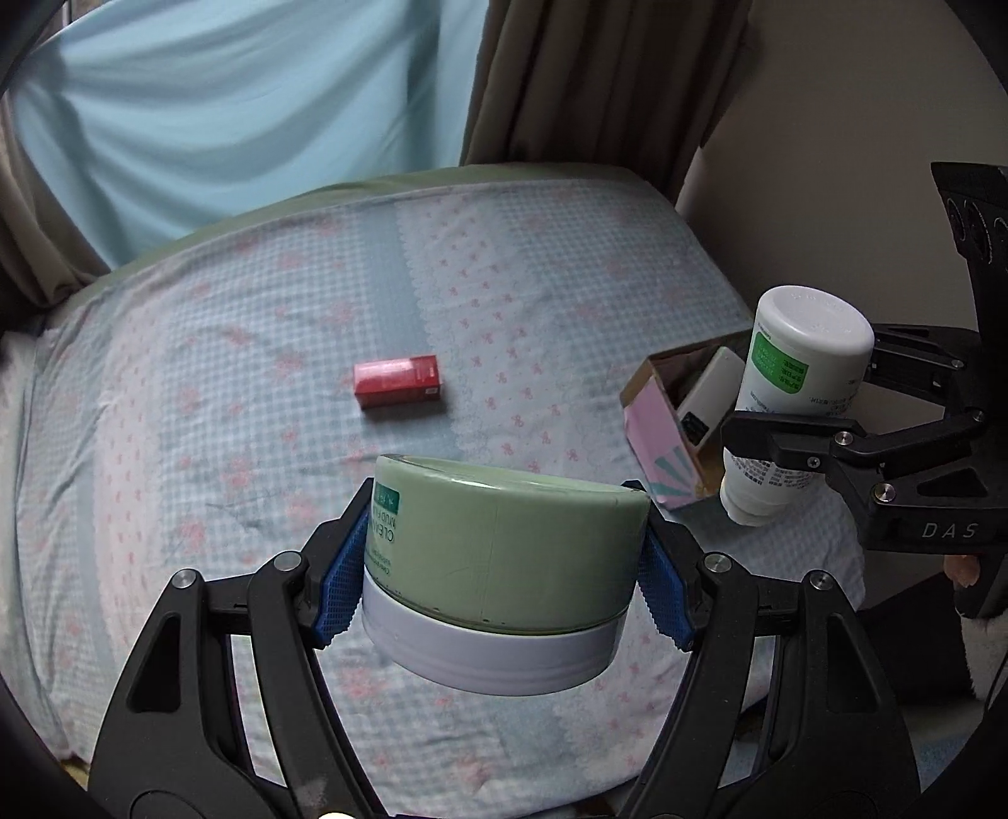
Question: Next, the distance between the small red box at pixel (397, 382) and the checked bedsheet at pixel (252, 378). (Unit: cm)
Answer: ~21.8 cm.

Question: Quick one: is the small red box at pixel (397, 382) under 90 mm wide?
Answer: Yes.

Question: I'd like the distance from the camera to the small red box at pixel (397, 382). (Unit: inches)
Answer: ~17.1 in.

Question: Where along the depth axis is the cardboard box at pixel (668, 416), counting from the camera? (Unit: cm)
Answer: ~39.3 cm.

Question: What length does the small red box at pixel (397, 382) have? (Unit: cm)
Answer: ~10.1 cm.

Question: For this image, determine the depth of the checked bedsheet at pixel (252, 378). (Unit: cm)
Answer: ~44.7 cm.

